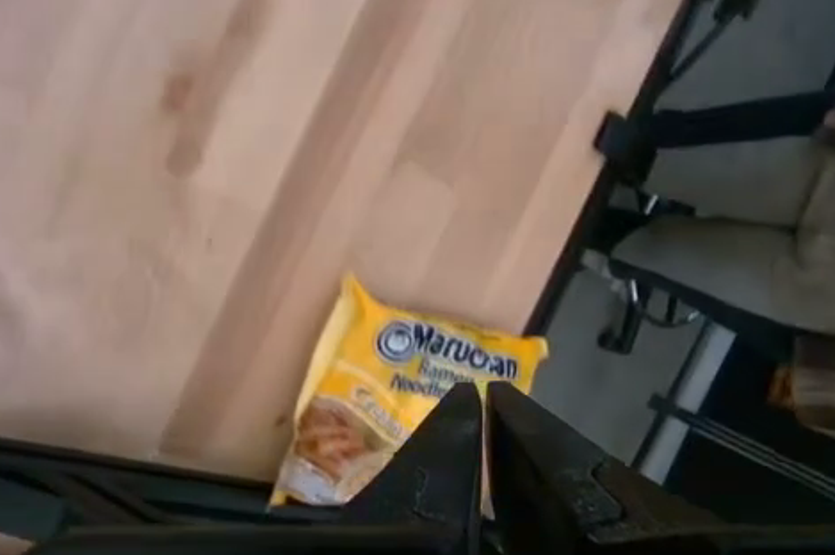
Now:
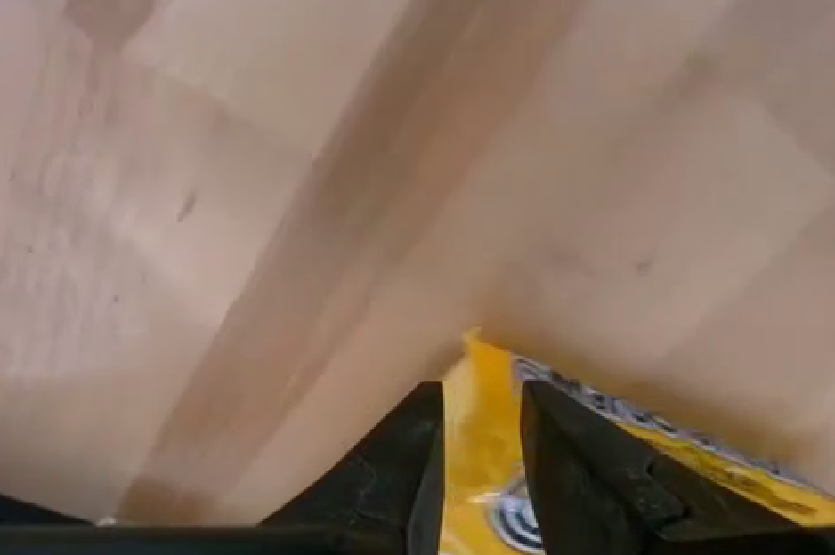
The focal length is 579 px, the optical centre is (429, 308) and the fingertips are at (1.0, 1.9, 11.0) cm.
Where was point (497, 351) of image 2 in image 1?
[360, 289]
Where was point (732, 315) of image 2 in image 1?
[438, 258]
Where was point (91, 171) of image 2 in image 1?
[167, 234]
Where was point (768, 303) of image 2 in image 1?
[449, 250]
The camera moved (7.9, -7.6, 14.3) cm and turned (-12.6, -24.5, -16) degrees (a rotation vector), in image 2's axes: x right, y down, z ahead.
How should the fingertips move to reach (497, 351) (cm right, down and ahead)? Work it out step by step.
In image 1: (360, 289)
Lens distortion: small
With the camera's turn undone = (360, 289) rotated by (12.6, 24.5, 16) degrees = (642, 171)
Parallax in y = 171 - 351 = -180 px
Pixels from centre = 171 - 308 = -137 px
Depth = (focal length · move down - pixels from centre · move ahead) / parallax = (579 · (-7.6) - (-137) · 14.3) / (-180) = (-4400.4 - (-1959.1)) / (-180) = -2441.3 / (-180) = 13.6 cm
Right of the camera = (x - centre x) · depth / focal length = (497 - 429) · 13.6 / 579 = 1.6 cm
Down from the camera = (y - centre y) · depth / focal length = (351 - 308) · 13.6 / 579 = 1.0 cm
From the fingertips = (right, down, depth) - fingertips = (1.6, 1.0, 13.6) - (1.0, 1.9, 11.0) = (0.6, -0.9, 2.6) cm
Between the fingers? no
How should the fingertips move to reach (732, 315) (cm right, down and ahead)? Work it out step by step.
In image 1: (438, 258)
Lens distortion: small
With the camera's turn undone = (438, 258) rotated by (12.6, 24.5, 16) degrees = (745, 155)
Parallax in y = 155 - 315 = -160 px
Pixels from centre = 155 - 308 = -153 px
Depth = (focal length · move down - pixels from centre · move ahead) / parallax = (579 · (-7.6) - (-153) · 14.3) / (-160) = (-4400.4 - (-2187.9)) / (-160) = -2212.5 / (-160) = 13.8 cm
Right of the camera = (x - centre x) · depth / focal length = (732 - 429) · 13.8 / 579 = 7.2 cm
Down from the camera = (y - centre y) · depth / focal length = (315 - 308) · 13.8 / 579 = 0.2 cm
From the fingertips = (right, down, depth) - fingertips = (7.2, 0.2, 13.8) - (1.0, 1.9, 11.0) = (6.2, -1.7, 2.8) cm
Between the fingers? no
